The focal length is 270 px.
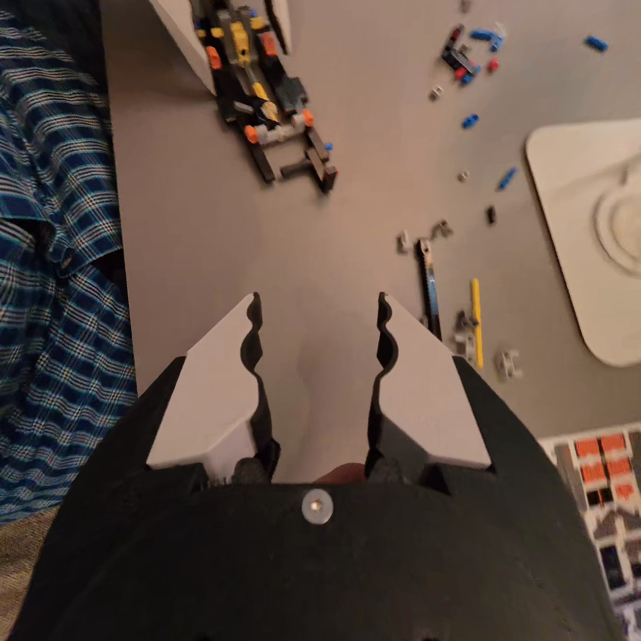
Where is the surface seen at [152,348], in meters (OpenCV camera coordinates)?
(-0.119, 0.020, 0.190)

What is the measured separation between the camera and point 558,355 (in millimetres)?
226

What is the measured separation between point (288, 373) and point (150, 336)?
0.101 m

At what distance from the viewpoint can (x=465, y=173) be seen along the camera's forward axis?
23.8 centimetres

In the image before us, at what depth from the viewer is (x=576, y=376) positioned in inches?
8.84

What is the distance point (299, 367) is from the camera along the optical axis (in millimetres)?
200

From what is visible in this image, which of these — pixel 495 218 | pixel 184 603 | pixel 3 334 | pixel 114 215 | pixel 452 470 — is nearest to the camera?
pixel 184 603

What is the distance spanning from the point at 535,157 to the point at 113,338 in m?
0.397

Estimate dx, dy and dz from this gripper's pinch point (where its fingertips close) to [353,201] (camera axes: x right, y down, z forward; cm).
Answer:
(2.7, -8.5, 7.3)

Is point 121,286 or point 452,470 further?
point 121,286

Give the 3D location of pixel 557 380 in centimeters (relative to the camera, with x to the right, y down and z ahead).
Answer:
(19.6, 4.9, 22.2)

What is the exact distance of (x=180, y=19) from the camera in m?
0.180

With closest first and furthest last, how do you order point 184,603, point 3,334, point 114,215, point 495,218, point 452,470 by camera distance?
1. point 184,603
2. point 452,470
3. point 3,334
4. point 114,215
5. point 495,218

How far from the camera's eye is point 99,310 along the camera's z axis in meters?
0.203

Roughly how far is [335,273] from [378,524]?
182 millimetres

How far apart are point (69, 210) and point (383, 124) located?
263mm

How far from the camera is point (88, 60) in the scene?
23.2 centimetres

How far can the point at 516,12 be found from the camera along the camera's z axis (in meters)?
0.276

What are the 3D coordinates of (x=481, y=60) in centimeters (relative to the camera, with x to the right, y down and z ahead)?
(15.7, -25.3, 26.2)

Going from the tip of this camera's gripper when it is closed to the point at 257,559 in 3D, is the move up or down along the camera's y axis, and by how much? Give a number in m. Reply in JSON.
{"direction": "down", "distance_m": 0.053}

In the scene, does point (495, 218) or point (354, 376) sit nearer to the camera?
point (354, 376)

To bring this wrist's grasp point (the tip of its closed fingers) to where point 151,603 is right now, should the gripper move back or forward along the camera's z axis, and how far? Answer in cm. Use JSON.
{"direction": "back", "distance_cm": 11.4}

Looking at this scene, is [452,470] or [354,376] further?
[354,376]

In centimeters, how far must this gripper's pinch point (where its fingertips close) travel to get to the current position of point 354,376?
8.1

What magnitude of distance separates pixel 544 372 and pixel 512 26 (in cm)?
34.5

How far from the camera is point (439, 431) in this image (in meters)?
0.067

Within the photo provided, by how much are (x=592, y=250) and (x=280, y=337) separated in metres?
0.286
